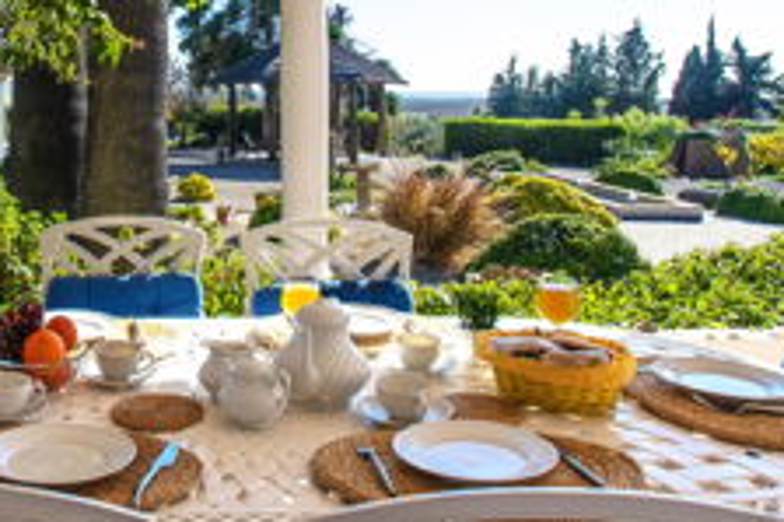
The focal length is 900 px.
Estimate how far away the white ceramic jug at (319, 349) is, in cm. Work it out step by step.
Edge pixels: (325, 298), (325, 413)
Physical size: about 21.2 cm
Size in the image = 413 - 298 = 115 px
Distance from the camera = focal length * physical size / size in the image = 900 * 21.2 / 115 = 165.9 cm
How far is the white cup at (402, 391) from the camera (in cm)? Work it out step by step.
Edge pixels: (374, 391), (430, 391)
Physical size: about 9.8 cm
Size in the image = 430 - 374 = 56 px
Distance from the camera = focal length * physical size / size in the image = 900 * 9.8 / 56 = 157.5 cm
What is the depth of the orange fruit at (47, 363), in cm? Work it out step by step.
Edge pixels: (49, 327), (49, 390)
Physical size: about 11.9 cm
Size in the image = 390 - 327 = 63 px
Distance from the camera = focal length * physical size / size in the image = 900 * 11.9 / 63 = 170.0 cm
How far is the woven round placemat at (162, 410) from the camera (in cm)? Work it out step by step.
Edge pixels: (108, 412), (205, 412)
Physical size: about 17.4 cm
Size in the image = 205 - 108 = 97 px
Distance from the camera = focal length * physical size / size in the image = 900 * 17.4 / 97 = 161.4 cm
